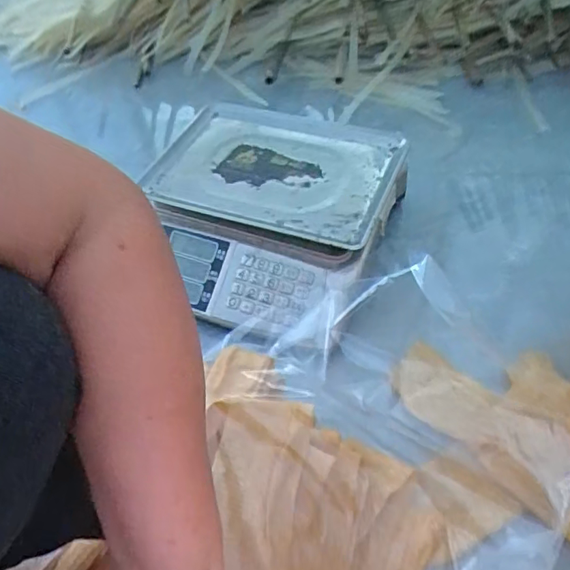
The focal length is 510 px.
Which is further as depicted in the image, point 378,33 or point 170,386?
point 378,33

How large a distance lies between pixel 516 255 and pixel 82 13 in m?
1.104

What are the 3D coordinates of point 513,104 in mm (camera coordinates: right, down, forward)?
(416, -329, 939)

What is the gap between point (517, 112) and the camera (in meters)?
0.934

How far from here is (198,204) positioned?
0.698m

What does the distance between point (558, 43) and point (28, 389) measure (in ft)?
3.666

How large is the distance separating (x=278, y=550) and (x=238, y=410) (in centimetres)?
12.3

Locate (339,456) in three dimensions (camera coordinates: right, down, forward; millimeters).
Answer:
(52, 162, 482)

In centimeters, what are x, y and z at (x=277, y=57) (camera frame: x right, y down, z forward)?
(-1.9, -54.3, 122.2)

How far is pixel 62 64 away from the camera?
1.132 metres

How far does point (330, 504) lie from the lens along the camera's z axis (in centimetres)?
46.3

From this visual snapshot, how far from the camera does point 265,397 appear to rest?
490mm

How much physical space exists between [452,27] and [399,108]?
0.818 ft

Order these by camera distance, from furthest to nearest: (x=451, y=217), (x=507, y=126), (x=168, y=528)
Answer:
1. (x=507, y=126)
2. (x=451, y=217)
3. (x=168, y=528)

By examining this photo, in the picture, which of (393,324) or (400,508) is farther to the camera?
(393,324)

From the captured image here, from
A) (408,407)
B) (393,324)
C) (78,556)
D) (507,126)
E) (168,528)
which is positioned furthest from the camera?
(507,126)

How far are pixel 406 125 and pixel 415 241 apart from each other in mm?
278

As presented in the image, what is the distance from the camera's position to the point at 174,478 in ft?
0.833

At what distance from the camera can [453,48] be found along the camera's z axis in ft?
3.383

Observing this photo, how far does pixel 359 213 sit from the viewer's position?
2.159 feet

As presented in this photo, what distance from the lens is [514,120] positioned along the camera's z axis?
925 mm

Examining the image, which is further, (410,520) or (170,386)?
(410,520)

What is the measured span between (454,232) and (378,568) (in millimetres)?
493
